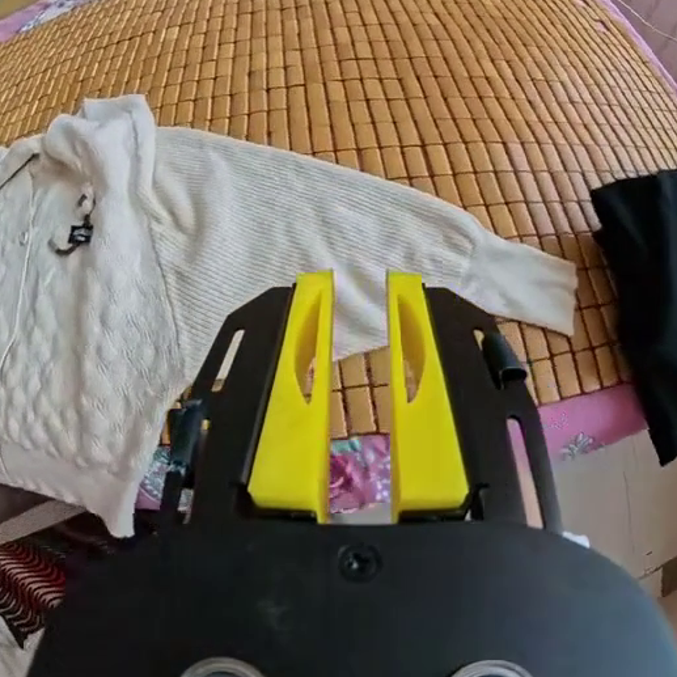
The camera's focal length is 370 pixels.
(1) Order the spot at pixel (609, 525) and the spot at pixel (66, 42) by distance to the camera: which is closest?
Solution: spot at pixel (66, 42)
(2) I'd like the distance from the camera to the spot at pixel (630, 517). (in centimeters)
Solution: 85.8
(3) Can you estimate how far the spot at pixel (630, 517) is from the spot at pixel (584, 29)? (in centimeters)
Solution: 132.0
(4) In three-dimensional space, how far apart are the spot at pixel (452, 199) and the spot at pixel (584, 106)? (in centimeters)
Solution: 31.7
(5) Which is closer to the camera if you compare the spot at pixel (584, 29) and the spot at pixel (452, 199)?
Solution: spot at pixel (452, 199)
(6) Can you measure the spot at pixel (609, 525) to the spot at pixel (66, 42)? (in centimeters)
Solution: 187.1
